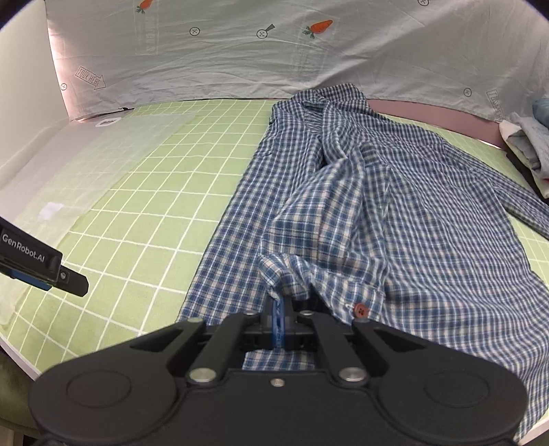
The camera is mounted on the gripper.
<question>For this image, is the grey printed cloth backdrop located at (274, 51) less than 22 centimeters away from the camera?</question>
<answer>no</answer>
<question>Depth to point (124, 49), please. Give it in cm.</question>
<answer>Depth: 48.7 centimeters.</answer>
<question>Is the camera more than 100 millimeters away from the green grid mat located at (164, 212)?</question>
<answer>yes</answer>
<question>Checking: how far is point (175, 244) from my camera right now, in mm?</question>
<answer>I'd say 250 millimeters.</answer>
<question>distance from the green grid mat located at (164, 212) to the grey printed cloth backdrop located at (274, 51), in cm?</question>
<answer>About 48.8 centimeters apart.</answer>
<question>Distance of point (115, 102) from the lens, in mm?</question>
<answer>I'd estimate 611 millimeters.</answer>
